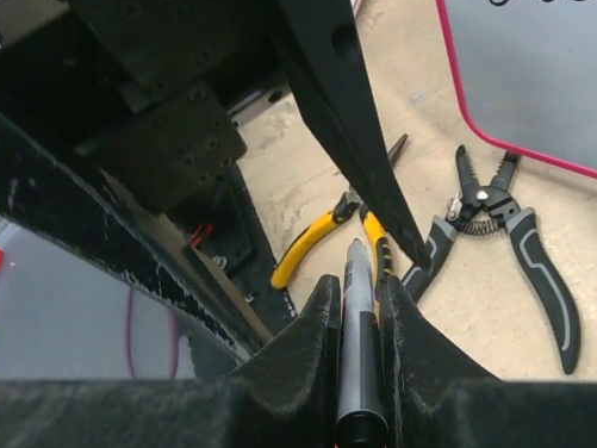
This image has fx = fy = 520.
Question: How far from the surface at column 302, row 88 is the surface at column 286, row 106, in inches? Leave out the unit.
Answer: 15.5

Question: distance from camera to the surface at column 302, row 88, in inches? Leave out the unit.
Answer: 6.0

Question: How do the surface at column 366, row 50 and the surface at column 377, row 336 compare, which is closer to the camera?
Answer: surface at column 377, row 336

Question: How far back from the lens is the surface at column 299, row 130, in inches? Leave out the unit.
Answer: 20.0

